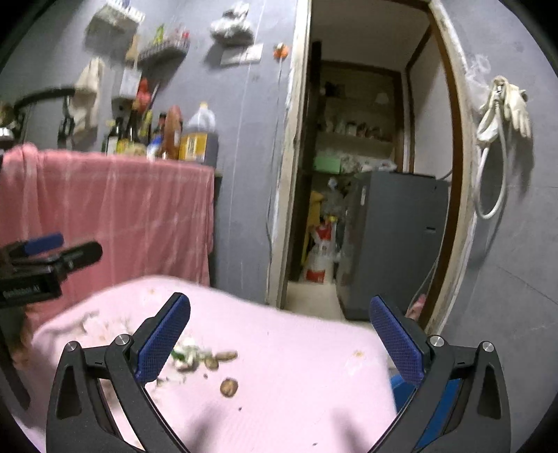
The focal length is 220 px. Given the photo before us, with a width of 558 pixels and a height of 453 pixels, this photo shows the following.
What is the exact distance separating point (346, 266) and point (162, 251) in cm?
110.0

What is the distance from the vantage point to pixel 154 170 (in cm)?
40.4

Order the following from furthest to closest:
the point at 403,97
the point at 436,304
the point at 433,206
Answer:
the point at 403,97 > the point at 433,206 > the point at 436,304

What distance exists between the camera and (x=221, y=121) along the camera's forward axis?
69.8 cm

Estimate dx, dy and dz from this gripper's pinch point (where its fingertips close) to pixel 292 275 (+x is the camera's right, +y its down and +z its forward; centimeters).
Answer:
(11.6, 29.6, 149.9)

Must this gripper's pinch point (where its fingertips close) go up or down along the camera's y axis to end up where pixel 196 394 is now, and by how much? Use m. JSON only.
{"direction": "down", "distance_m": 0.120}

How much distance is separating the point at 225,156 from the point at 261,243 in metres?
0.336

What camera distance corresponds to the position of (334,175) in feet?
5.467

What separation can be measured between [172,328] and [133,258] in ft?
1.307

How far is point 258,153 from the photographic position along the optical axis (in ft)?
2.287

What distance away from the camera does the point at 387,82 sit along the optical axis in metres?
1.527

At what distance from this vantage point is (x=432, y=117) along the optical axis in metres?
1.049

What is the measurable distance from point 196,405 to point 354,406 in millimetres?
151

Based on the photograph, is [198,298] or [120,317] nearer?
[120,317]

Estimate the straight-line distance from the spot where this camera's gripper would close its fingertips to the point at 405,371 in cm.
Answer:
8.7

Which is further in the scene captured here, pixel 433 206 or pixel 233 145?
pixel 433 206

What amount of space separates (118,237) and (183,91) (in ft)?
2.366

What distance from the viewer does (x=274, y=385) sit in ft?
0.601

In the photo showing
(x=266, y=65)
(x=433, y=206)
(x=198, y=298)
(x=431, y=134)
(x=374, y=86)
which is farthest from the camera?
(x=374, y=86)

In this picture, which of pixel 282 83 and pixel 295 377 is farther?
pixel 282 83

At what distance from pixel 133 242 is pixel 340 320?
3.697 ft

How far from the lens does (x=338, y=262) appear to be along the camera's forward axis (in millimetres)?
1630

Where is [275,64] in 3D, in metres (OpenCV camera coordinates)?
(-0.006, -0.622, 0.619)

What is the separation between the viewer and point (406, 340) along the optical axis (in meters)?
0.064

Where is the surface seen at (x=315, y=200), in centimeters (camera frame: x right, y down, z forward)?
(29.5, -24.1, 159.9)

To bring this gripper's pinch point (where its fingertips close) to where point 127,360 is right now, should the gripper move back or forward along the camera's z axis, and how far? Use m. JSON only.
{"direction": "back", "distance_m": 0.078}

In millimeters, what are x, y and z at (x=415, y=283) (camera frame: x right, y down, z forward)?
(771, 288, 992)
